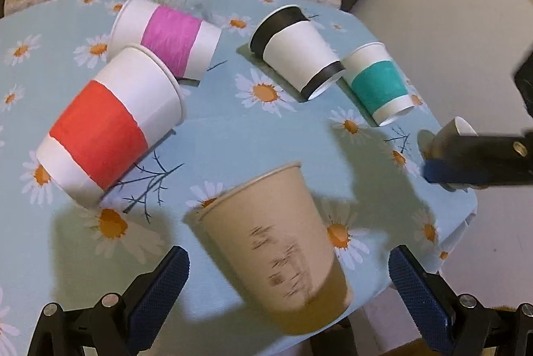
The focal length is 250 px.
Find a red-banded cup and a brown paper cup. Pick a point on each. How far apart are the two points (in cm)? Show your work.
Red-banded cup: at (107, 127), depth ≈ 10.8 cm
Brown paper cup: at (277, 252), depth ≈ 12.5 cm
Offset in the image plane ≈ 11.5 cm
Depth offset = 12.5 - 10.8 = 1.7 cm
Total distance = sqrt(offset in the image plane^2 + depth offset^2) = sqrt(11.5^2 + 1.7^2) = 11.6 cm
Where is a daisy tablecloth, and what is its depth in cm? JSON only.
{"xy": [249, 135], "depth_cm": 21.6}
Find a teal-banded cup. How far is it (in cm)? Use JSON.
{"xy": [379, 86], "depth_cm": 27.0}
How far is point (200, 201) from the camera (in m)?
0.172
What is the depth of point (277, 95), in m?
0.254
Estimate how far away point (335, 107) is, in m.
0.286
